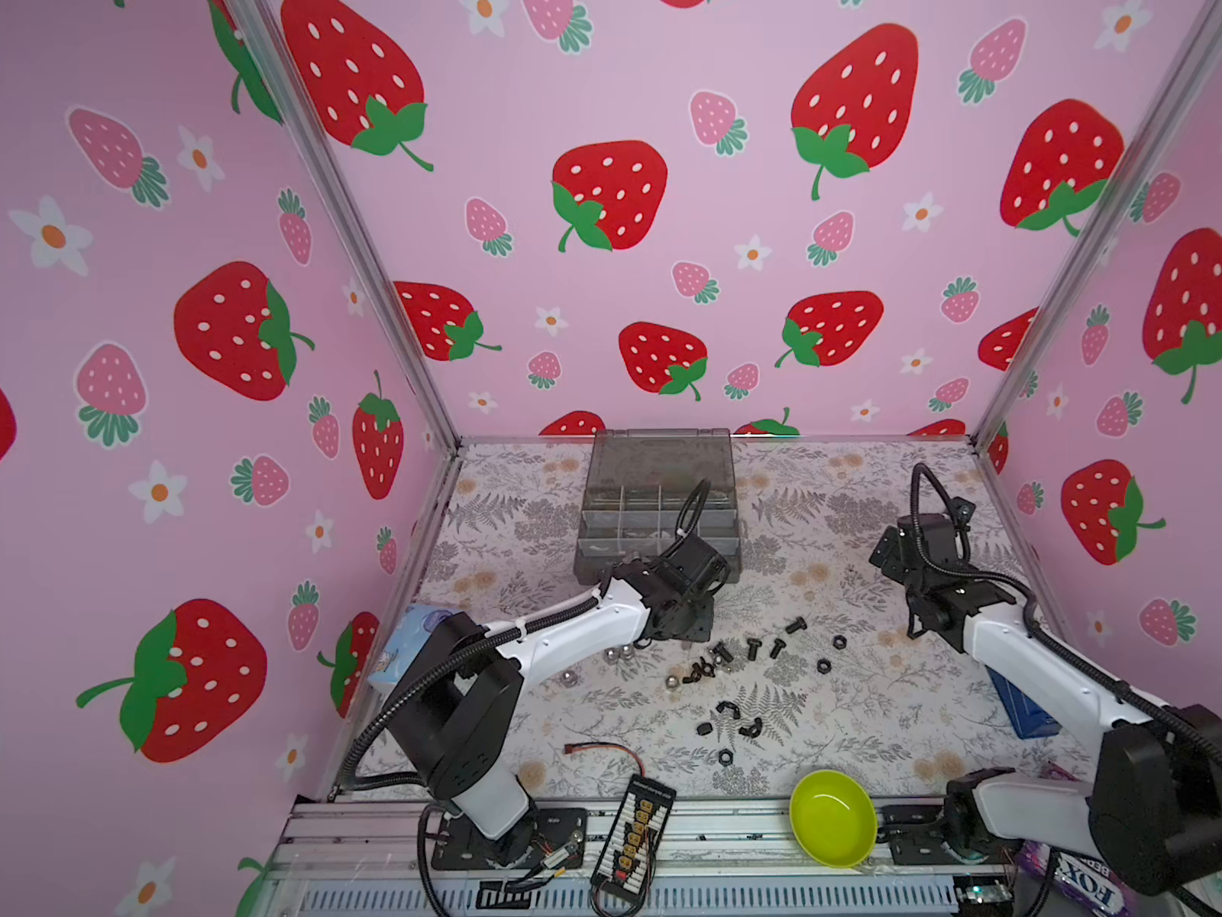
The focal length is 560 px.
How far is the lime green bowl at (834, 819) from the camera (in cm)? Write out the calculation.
Endpoints: (789, 819), (878, 819)
Actual size ~ 11.7 cm
Size in pixels = 878 - 789 = 89 px
Distance = focal length * actual size / size in pixels = 560 * 11.7 / 89 = 73.6 cm
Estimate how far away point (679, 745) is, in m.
0.835
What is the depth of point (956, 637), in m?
0.618
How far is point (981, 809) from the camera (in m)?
0.642
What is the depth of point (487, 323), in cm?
106.2
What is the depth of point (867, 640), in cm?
94.0
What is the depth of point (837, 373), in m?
1.145
